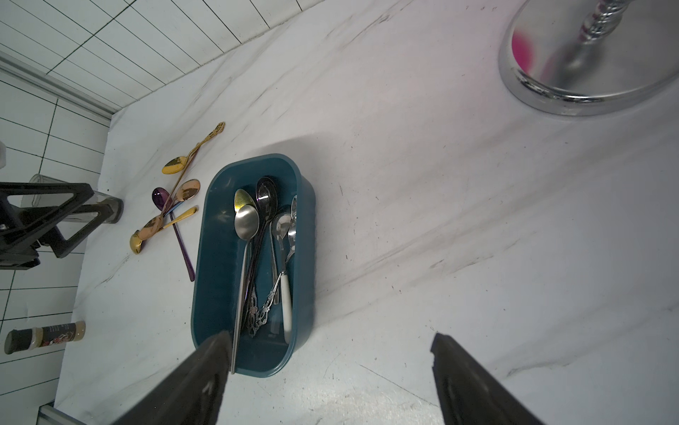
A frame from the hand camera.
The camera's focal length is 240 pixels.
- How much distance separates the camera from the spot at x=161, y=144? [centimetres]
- approx. 55.5 cm
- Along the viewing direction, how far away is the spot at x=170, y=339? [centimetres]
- approx. 41.9 cm
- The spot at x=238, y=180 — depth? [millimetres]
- approx. 362 mm
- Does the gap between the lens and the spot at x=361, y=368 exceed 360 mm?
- no
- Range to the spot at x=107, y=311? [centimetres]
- approx. 51.9 cm
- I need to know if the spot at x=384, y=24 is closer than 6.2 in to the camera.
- no
